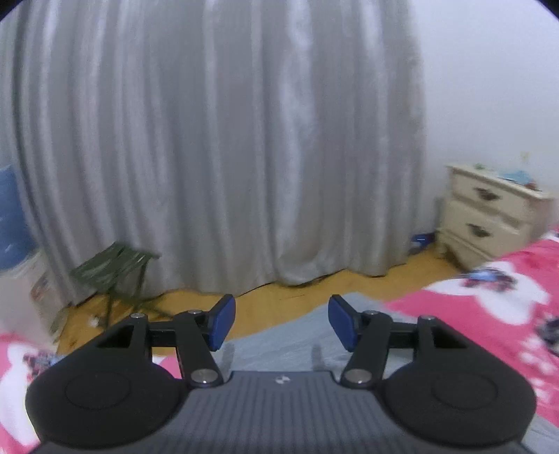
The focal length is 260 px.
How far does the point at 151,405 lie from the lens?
45mm

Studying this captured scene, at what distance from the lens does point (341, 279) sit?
1.232 m

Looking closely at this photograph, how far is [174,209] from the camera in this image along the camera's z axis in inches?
39.62

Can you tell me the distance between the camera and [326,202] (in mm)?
1116

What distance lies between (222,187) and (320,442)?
97.9 centimetres

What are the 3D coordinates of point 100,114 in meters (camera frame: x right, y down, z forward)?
(-0.719, -0.501, 0.758)

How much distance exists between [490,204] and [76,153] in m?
1.860

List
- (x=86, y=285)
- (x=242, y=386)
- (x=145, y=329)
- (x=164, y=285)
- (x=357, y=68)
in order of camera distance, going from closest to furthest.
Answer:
(x=242, y=386) → (x=145, y=329) → (x=86, y=285) → (x=357, y=68) → (x=164, y=285)

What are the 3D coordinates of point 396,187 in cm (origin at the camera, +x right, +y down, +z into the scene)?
(53.9, -24.6, 111.8)

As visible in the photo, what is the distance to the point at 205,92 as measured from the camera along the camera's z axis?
816mm

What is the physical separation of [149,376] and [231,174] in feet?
3.141

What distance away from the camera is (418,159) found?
3.670 feet

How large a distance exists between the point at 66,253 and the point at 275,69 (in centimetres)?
121.1

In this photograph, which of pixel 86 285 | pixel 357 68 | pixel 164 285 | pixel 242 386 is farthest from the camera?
pixel 164 285

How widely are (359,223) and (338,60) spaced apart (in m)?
0.747

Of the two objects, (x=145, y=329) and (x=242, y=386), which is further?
(x=145, y=329)

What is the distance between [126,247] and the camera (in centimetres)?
94.3

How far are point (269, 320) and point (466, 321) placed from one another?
32.34 inches

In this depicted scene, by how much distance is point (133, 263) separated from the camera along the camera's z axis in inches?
33.41

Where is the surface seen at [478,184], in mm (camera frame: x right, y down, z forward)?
(942, -269, 965)

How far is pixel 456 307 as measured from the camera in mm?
285

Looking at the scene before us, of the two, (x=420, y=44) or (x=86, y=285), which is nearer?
(x=86, y=285)

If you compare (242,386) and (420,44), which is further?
(420,44)
